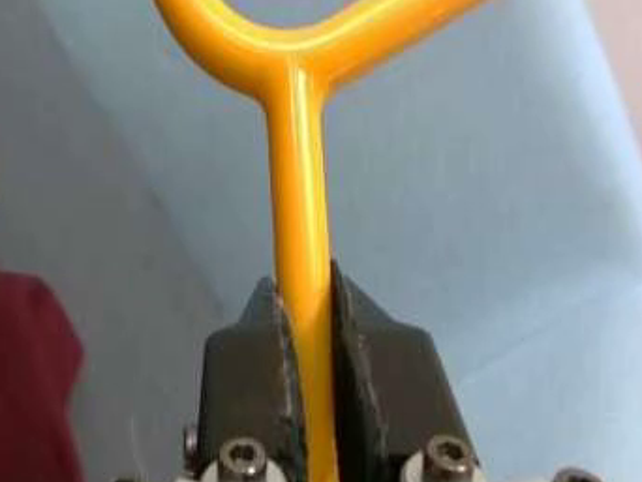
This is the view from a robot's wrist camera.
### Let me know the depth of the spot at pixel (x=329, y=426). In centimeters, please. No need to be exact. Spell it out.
twelve centimetres

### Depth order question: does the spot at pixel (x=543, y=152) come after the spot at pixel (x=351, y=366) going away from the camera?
yes

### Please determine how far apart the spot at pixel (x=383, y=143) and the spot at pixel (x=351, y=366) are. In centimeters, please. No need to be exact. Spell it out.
forty-five centimetres

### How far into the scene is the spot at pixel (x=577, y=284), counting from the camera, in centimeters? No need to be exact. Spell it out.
fifty-four centimetres

